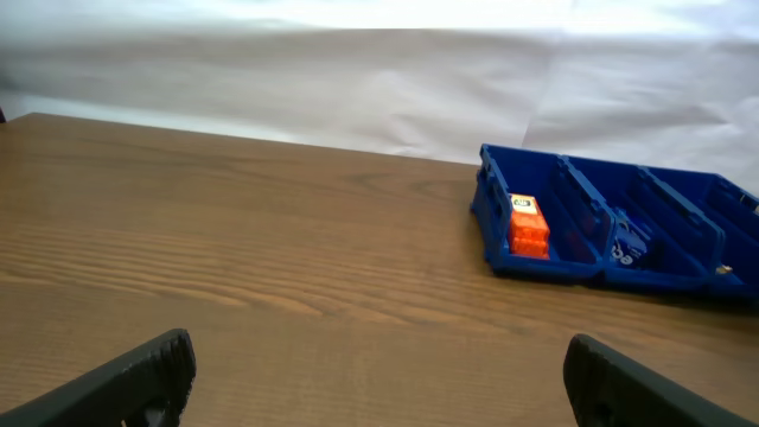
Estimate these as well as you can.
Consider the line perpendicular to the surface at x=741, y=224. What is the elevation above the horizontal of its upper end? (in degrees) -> 1
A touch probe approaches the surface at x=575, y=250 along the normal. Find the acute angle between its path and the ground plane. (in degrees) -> 4
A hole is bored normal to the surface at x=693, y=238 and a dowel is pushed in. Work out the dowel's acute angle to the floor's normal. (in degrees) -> 89
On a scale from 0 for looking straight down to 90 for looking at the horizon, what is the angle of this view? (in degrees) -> 58
